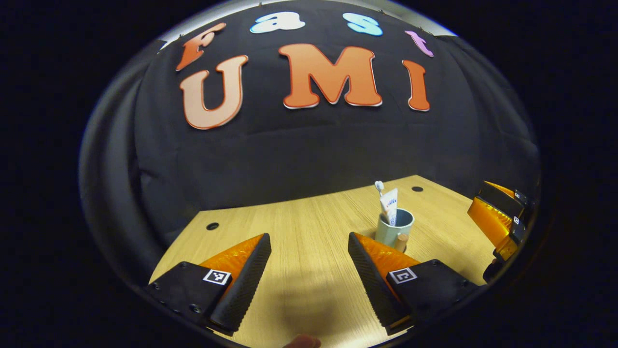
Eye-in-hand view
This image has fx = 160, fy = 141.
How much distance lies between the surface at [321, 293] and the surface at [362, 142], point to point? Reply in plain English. The actual distance between the surface at [321, 293] and the surface at [362, 142] is close to 489 mm.
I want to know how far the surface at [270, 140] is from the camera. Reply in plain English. In this image, the depth of the surface at [270, 140] is roughly 450 mm.
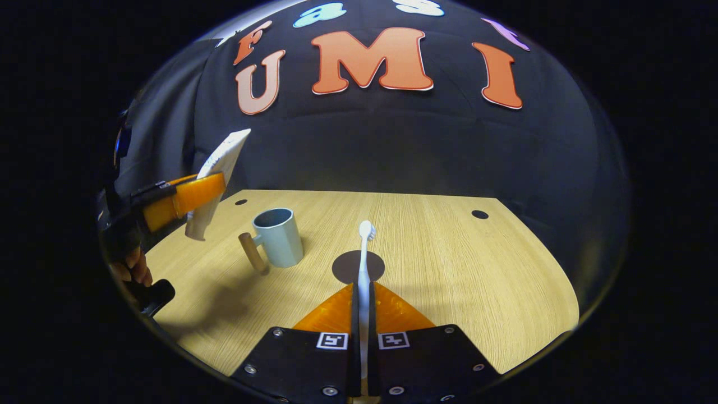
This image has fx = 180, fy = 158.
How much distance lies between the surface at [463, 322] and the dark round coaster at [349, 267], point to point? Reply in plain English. The actual distance between the surface at [463, 322] and the dark round coaster at [349, 267] is close to 209 mm.
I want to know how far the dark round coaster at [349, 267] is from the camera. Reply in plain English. In this image, the depth of the dark round coaster at [349, 267] is roughly 290 mm.
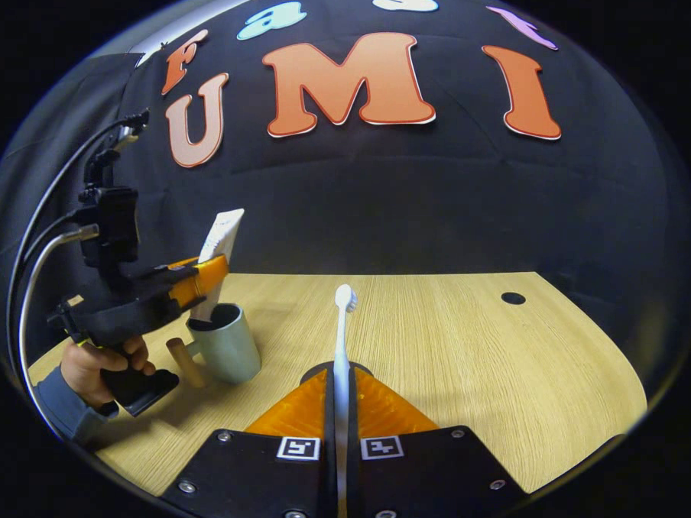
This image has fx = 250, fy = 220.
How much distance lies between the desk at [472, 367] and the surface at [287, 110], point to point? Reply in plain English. The actual distance between the desk at [472, 367] and the surface at [287, 110] is close to 644 mm.
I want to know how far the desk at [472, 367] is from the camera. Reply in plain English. In this image, the depth of the desk at [472, 367] is roughly 246 mm.
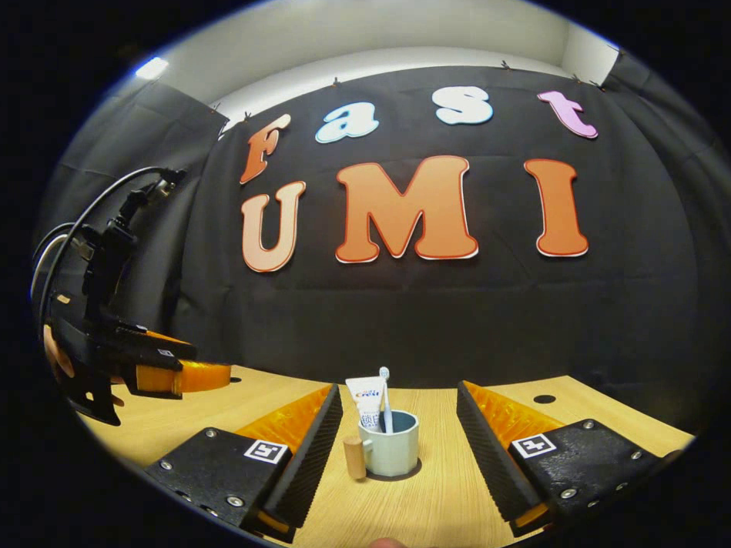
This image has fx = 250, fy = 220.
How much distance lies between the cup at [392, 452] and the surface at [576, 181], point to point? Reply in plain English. The actual distance between the cup at [392, 452] and the surface at [576, 181] is close to 751 mm.
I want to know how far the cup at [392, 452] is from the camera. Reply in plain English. In this image, the depth of the cup at [392, 452] is roughly 216 mm.
